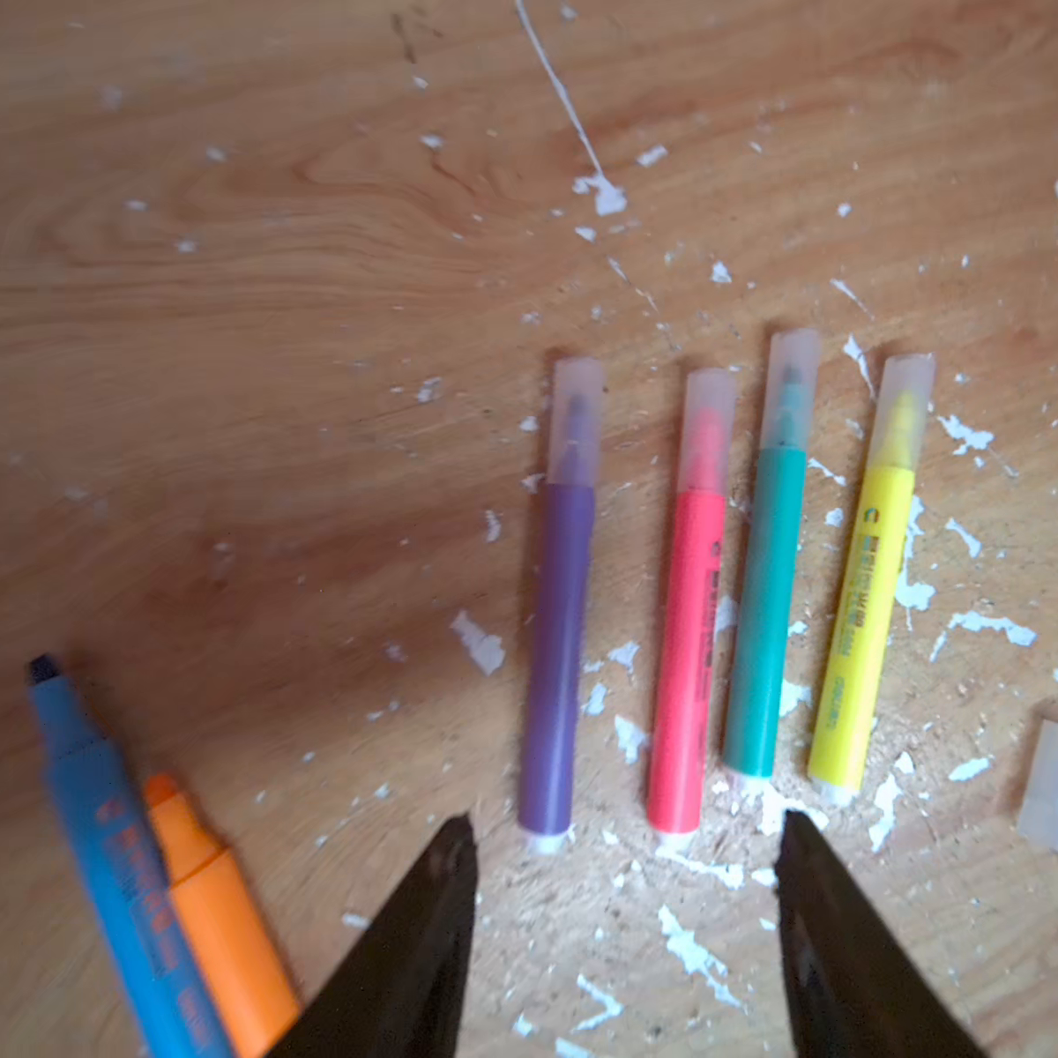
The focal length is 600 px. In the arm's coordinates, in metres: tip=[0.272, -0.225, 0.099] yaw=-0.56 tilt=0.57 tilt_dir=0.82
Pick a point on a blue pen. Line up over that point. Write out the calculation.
Blue pen: at (99, 802)
Where the gripper would land: (576, 723)
Gap right in the picture ≈ -0.125 m
Gap up in the picture ≈ -0.016 m
Picture right, in the arm's axes = (cos(yaw), sin(yaw)) = (cos(-0.56), sin(-0.56)) = (0.847, -0.531)
Picture up, in the arm's axes = (-sin(yaw), cos(yaw)) = (0.531, 0.847)
Move = gap right · picture right + gap up · picture up = -0.125 · (0.847, -0.531) + (-0.016) · (0.531, 0.847) = (-0.114, 0.053) m
Target = tip + move = (0.272, -0.225) + (-0.114, 0.053) = (0.158, -0.172) m
Length of the move = √((-0.114)² + 0.053²) = 0.126 m
Lined up to begin with (within 0.02 m)? 0.126 ≥ 0.02, so no
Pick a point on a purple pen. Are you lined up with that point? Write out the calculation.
Purple pen: at (575, 431)
Where the gripper would land: (576, 723)
Gap right in the picture ≈ -0.001 m
Gap up in the picture ≈ 0.080 m
Picture right, in the arm's axes = (cos(yaw), sin(yaw)) = (cos(-0.56), sin(-0.56)) = (0.847, -0.531)
Picture up, in the arm's axes = (-sin(yaw), cos(yaw)) = (0.531, 0.847)
Move = gap right · picture right + gap up · picture up = -0.001 · (0.847, -0.531) + 0.080 · (0.531, 0.847) = (0.042, 0.068) m
Target = tip + move = (0.272, -0.225) + (0.042, 0.068) = (0.314, -0.157) m
Length of the move = √(0.042² + 0.068²) = 0.080 m
Lined up (within 0.02 m)? 0.080 ≥ 0.02, so no
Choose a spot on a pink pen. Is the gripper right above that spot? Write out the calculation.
Pink pen: at (710, 398)
Where the gripper would land: (576, 723)
Gap right in the picture ≈ 0.042 m
Gap up in the picture ≈ 0.091 m
Picture right, in the arm's axes = (cos(yaw), sin(yaw)) = (cos(-0.56), sin(-0.56)) = (0.847, -0.531)
Picture up, in the arm's axes = (-sin(yaw), cos(yaw)) = (0.531, 0.847)
Move = gap right · picture right + gap up · picture up = 0.042 · (0.847, -0.531) + 0.091 · (0.531, 0.847) = (0.084, 0.055) m
Target = tip + move = (0.272, -0.225) + (0.084, 0.055) = (0.356, -0.170) m
Length of the move = √(0.084² + 0.055²) = 0.100 m
Lined up (within 0.02 m)? 0.100 ≥ 0.02, so no
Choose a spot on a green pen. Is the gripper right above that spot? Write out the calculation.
Green pen: at (792, 368)
Where the gripper would land: (576, 723)
Gap right in the picture ≈ 0.067 m
Gap up in the picture ≈ 0.100 m
Picture right, in the arm's axes = (cos(yaw), sin(yaw)) = (cos(-0.56), sin(-0.56)) = (0.847, -0.531)
Picture up, in the arm's axes = (-sin(yaw), cos(yaw)) = (0.531, 0.847)
Move = gap right · picture right + gap up · picture up = 0.067 · (0.847, -0.531) + 0.100 · (0.531, 0.847) = (0.110, 0.049) m
Target = tip + move = (0.272, -0.225) + (0.110, 0.049) = (0.382, -0.176) m
Length of the move = √(0.110² + 0.049²) = 0.120 m
Lined up (within 0.02 m)? 0.120 ≥ 0.02, so no
